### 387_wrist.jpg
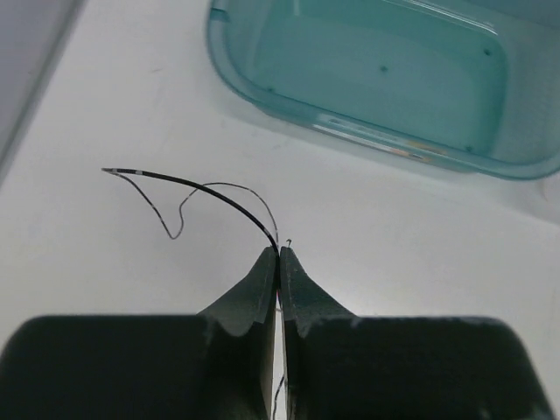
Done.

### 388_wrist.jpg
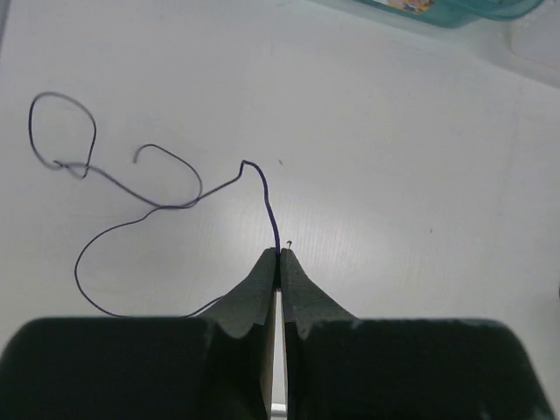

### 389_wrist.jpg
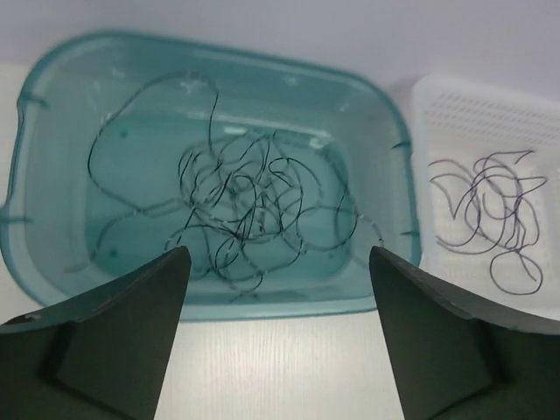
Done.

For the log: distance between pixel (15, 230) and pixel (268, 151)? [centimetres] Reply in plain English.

I'd say 25.9 cm.

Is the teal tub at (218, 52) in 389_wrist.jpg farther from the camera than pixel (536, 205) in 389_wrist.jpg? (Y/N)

N

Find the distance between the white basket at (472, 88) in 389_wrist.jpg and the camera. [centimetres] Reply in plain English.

Roughly 37.9 cm.

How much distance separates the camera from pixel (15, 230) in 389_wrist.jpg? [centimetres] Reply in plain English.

Depth: 25.4 cm.

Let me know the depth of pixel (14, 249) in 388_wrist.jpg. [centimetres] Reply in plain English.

34.7 cm or so.

